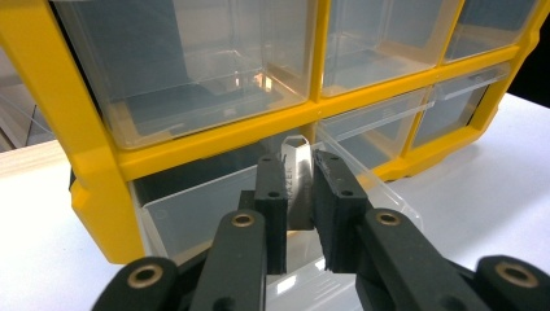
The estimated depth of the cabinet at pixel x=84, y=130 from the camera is 11.5 cm.
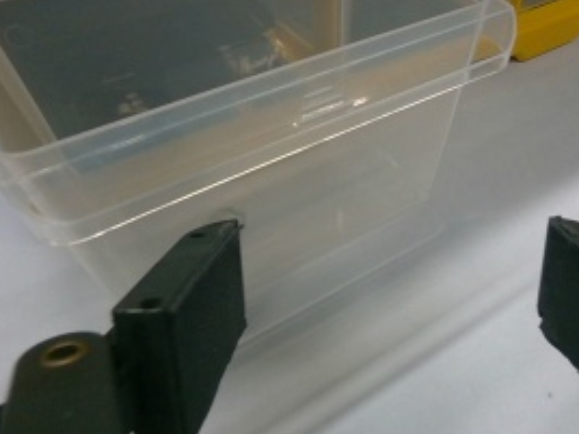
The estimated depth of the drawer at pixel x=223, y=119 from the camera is 9.3 cm.
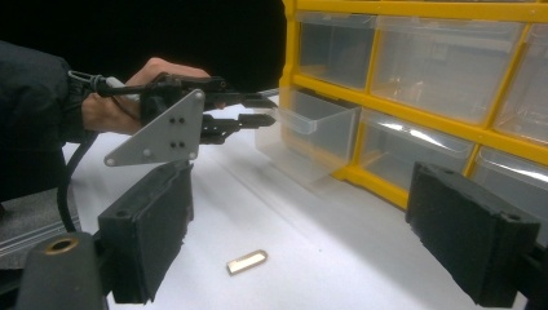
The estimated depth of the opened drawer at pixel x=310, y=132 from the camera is 29.3 cm.
